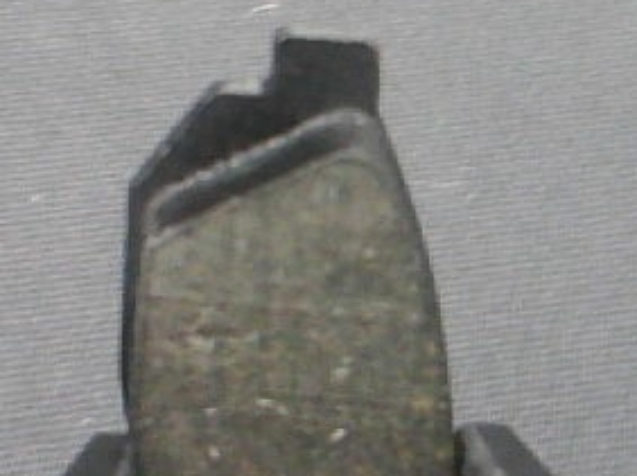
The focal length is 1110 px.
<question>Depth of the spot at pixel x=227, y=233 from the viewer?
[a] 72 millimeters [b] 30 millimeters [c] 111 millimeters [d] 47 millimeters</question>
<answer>[c]</answer>
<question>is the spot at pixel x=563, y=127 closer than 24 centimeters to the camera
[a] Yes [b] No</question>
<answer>[b]</answer>
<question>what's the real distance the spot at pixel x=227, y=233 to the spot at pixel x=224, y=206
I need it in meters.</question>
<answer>0.003 meters.</answer>
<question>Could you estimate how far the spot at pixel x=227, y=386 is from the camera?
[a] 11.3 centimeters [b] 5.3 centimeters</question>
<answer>[a]</answer>
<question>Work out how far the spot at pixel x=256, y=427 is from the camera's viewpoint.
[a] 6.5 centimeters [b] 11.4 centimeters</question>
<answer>[b]</answer>
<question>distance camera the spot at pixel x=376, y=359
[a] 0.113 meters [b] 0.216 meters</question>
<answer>[a]</answer>
